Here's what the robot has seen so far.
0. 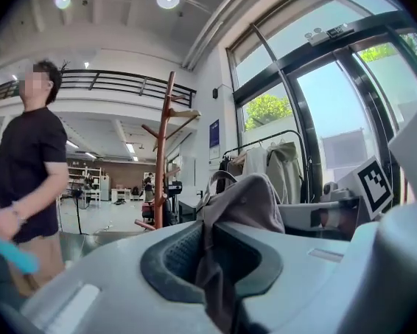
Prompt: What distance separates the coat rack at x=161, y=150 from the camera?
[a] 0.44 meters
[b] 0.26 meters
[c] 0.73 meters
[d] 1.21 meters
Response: a

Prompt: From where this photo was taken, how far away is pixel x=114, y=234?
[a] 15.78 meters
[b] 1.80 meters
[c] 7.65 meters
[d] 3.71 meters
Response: b

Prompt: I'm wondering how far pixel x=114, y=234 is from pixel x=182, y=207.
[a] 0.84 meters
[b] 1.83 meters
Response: b

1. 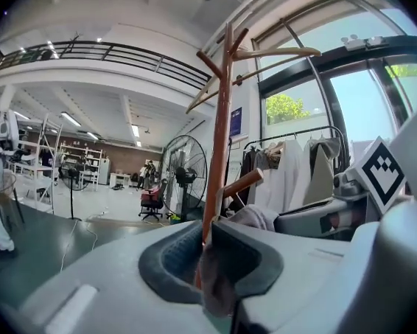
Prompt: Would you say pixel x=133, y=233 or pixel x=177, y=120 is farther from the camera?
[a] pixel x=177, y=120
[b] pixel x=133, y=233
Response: a

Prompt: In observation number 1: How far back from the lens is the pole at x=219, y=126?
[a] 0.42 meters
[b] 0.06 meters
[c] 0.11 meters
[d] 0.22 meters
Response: d

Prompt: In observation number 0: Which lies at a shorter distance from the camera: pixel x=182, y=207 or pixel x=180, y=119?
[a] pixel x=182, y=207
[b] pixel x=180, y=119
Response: a

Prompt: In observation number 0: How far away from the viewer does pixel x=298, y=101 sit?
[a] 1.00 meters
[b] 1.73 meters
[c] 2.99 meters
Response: a

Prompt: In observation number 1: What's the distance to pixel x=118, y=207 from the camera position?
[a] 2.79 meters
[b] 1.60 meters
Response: a

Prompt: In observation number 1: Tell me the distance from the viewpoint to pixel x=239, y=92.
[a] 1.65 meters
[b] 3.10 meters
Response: a

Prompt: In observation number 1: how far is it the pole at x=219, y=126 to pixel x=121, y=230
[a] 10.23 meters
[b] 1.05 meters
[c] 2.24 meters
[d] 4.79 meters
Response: c

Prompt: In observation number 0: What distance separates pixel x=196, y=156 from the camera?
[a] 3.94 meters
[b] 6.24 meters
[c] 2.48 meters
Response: c

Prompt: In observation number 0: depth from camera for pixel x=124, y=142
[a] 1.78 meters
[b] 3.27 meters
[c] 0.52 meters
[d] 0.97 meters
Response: b

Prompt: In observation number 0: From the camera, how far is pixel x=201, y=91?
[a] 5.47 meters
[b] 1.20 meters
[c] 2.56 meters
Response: c

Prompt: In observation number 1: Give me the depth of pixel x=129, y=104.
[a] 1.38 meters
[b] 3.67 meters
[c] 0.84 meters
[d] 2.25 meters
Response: d

